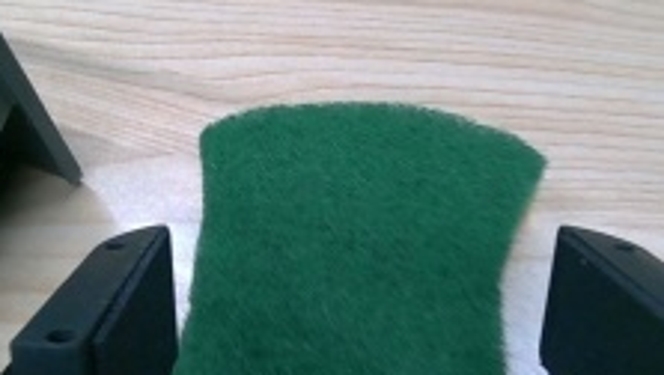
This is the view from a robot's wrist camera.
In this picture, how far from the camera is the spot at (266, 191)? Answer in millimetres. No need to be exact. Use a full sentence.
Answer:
The depth of the spot at (266, 191) is 136 millimeters.
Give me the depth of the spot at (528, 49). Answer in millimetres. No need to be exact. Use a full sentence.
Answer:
The camera sees the spot at (528, 49) at a depth of 197 millimeters.
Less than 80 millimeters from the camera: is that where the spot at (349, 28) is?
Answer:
no
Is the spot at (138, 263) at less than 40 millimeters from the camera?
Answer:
no
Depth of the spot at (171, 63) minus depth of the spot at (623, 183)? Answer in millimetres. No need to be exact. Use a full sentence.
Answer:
The offset in depth of the spot at (171, 63) relative to the spot at (623, 183) is 35 millimeters.
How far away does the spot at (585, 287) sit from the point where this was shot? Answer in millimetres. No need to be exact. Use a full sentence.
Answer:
From the viewpoint of this photo, the spot at (585, 287) is 91 millimeters away.
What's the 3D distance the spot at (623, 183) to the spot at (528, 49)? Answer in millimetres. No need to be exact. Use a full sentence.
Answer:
The 3D distance between the spot at (623, 183) and the spot at (528, 49) comes to 52 millimeters.
